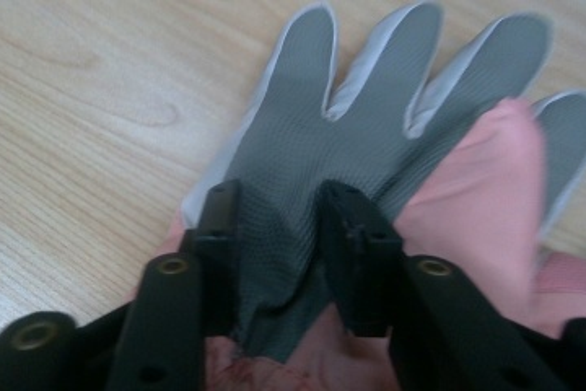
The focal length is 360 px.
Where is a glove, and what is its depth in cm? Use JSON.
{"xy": [368, 139], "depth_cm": 11.4}
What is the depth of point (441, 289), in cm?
6.3
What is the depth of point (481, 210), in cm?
9.8
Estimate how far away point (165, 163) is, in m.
0.13
